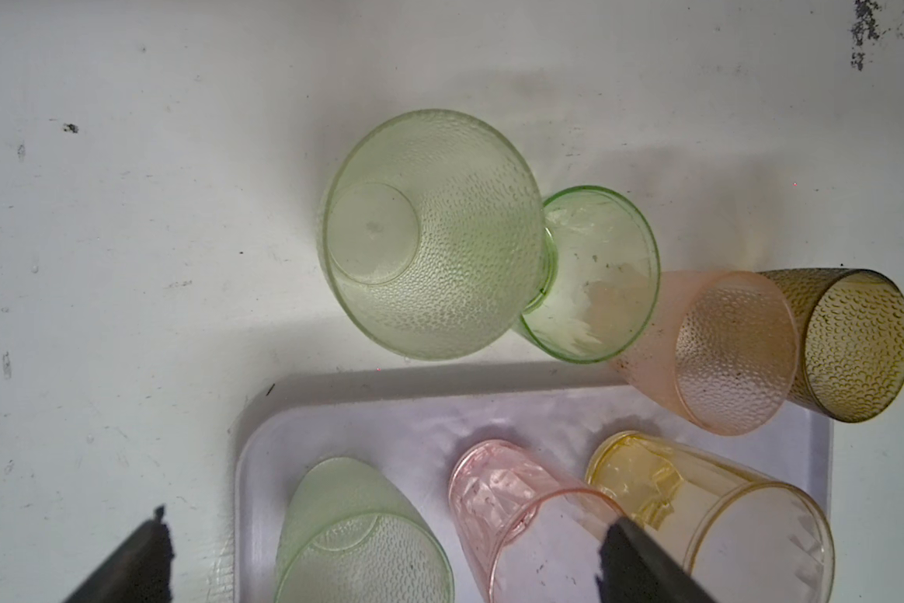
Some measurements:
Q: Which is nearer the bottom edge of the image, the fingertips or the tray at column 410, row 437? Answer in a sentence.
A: The fingertips are nearer the bottom of the image than the tray at column 410, row 437.
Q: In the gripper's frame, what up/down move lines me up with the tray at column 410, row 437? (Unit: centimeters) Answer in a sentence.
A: You'd move 13.2 centimetres down.
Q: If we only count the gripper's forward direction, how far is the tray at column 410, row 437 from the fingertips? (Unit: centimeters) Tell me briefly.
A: Looks like 15.5 centimetres.
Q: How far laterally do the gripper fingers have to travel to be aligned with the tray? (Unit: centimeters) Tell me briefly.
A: About 1.7 centimetres to the right, I think.
